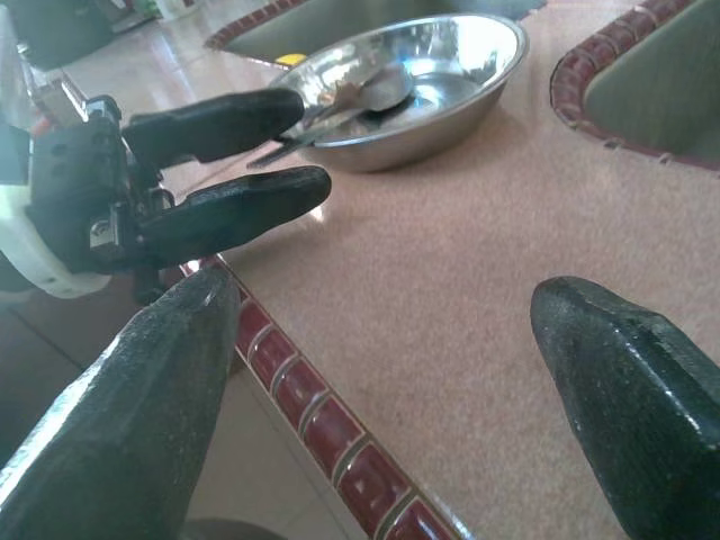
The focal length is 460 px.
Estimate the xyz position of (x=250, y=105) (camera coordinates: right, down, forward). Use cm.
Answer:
(-4.7, -6.8, 19.3)

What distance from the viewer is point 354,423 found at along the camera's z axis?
0.438 ft

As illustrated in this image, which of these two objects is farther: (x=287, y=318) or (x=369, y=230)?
(x=369, y=230)

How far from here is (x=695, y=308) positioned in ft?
0.410

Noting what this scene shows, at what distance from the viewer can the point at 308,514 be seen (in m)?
0.813

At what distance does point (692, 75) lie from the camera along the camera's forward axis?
312mm

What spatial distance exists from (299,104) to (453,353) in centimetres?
13.2

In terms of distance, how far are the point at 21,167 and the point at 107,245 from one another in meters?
0.041

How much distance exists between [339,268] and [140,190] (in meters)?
0.086

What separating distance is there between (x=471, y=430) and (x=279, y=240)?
12.6 cm

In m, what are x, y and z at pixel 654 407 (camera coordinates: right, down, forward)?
(0.041, 0.020, 0.063)

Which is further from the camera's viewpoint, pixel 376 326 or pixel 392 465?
pixel 376 326

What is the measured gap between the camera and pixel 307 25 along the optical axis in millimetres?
630

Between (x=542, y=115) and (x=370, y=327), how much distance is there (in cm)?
13.9

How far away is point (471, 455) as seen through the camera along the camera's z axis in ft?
0.380

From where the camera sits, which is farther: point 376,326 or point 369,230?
point 369,230

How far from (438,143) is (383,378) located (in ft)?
0.373

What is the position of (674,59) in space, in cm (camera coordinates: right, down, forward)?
(20.1, -13.1, 29.0)

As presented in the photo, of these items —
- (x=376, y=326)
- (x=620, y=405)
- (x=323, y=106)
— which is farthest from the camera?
(x=323, y=106)

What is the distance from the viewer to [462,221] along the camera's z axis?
0.181m

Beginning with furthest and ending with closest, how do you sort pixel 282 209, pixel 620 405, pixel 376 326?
1. pixel 282 209
2. pixel 376 326
3. pixel 620 405

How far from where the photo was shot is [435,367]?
137 millimetres

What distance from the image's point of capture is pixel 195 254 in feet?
0.588
